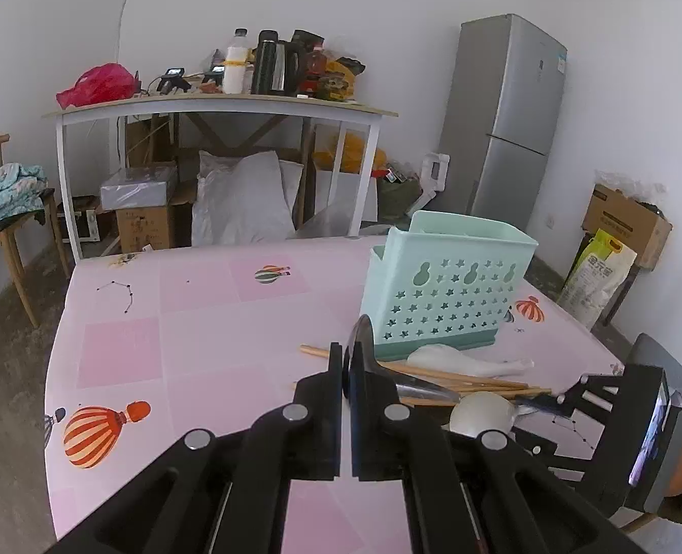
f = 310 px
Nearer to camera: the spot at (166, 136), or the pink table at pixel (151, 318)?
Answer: The pink table at pixel (151, 318).
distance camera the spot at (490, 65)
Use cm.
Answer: Roughly 148.8 centimeters.
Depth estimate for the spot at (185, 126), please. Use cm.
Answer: Roughly 165.3 centimeters.
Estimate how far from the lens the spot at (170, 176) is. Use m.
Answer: Roughly 1.055 meters.
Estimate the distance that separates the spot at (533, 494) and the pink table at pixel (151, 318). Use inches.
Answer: Roughly 14.0 inches.
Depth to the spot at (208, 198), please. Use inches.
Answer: Roughly 47.2 inches.
